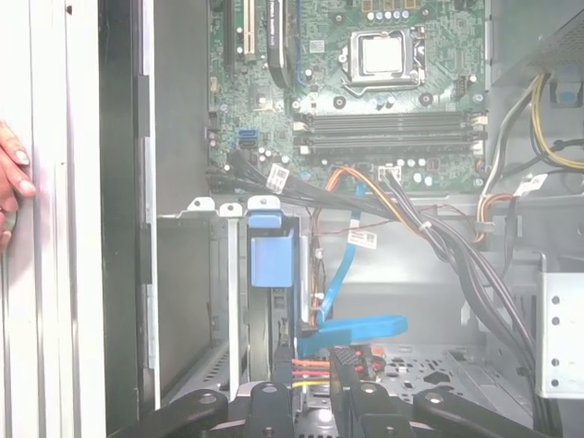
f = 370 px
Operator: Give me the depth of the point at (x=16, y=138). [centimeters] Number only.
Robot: 38.2
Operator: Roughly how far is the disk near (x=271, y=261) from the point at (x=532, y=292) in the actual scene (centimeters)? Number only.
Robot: 25.6
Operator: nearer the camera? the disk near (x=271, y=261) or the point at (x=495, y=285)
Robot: disk near (x=271, y=261)
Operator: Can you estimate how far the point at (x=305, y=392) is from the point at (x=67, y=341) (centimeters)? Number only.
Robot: 30.2
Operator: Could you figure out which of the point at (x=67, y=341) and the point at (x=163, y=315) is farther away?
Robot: point at (x=67, y=341)
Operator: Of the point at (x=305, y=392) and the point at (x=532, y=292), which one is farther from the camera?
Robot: point at (x=532, y=292)
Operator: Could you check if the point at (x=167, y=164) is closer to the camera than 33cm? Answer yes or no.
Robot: Yes.
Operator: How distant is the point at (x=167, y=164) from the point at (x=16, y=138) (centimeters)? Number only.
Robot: 25.6
